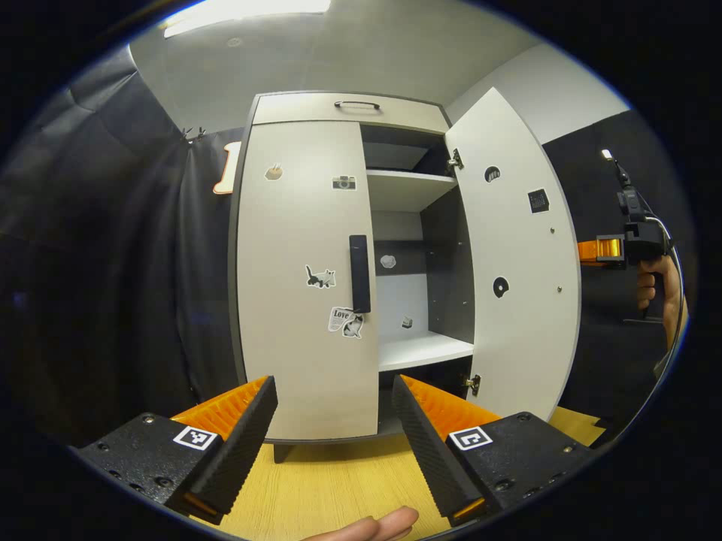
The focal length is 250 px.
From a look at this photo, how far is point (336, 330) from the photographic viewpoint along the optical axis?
1.351ft

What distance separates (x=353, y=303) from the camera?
0.392 m

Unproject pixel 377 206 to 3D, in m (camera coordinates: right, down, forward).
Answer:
(0.054, -0.222, 0.710)

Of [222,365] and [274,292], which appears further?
[222,365]

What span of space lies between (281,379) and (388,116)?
71.4cm

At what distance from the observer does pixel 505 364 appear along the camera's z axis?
0.361 m

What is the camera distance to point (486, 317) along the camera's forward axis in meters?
0.438

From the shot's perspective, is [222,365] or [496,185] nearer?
[496,185]

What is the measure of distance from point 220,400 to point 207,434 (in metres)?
0.040

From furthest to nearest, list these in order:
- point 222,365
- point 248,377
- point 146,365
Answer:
1. point 222,365
2. point 146,365
3. point 248,377

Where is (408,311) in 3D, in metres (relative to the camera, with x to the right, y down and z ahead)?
(0.157, 0.150, 0.760)

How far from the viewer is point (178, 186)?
0.758 m

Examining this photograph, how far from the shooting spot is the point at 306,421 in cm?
38.4

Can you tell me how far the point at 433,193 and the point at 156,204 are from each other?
933 mm

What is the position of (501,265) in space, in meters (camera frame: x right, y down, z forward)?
(0.261, -0.011, 0.393)

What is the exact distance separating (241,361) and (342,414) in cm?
23.1

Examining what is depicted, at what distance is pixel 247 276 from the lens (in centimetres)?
38.9

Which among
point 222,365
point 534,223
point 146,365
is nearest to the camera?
point 534,223

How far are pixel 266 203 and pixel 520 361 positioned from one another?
562mm

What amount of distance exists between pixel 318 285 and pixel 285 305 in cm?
7.0

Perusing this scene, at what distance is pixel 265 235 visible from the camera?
40.3cm

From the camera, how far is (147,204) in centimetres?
54.5

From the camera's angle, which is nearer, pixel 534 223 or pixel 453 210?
pixel 534 223
